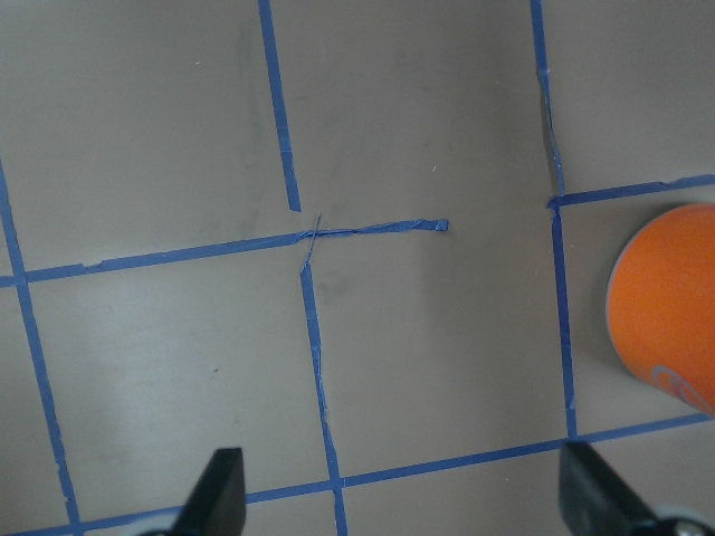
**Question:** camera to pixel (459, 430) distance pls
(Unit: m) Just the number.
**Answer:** 0.496

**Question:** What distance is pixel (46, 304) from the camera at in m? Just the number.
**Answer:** 0.449

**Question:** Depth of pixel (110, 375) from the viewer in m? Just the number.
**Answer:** 0.461

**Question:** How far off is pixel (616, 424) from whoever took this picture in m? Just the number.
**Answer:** 0.510

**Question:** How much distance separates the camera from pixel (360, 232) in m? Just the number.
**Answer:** 0.465

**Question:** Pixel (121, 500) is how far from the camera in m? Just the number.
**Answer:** 0.477

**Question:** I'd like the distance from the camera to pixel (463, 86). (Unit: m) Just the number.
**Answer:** 0.456

